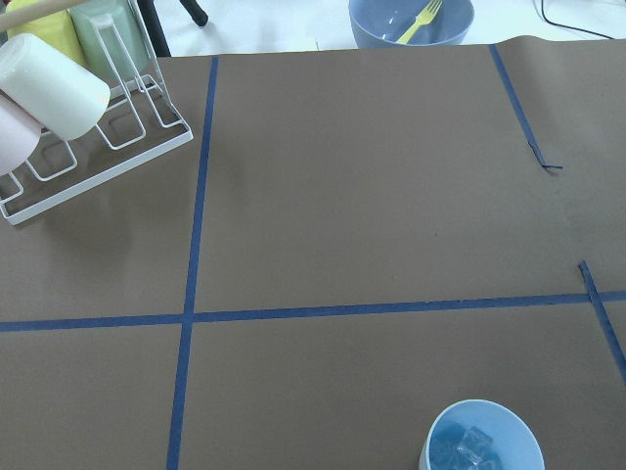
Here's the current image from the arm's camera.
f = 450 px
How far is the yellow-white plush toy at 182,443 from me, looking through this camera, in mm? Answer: No yellow-white plush toy in view, so I can't say.
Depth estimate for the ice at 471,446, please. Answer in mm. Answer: About 350 mm.
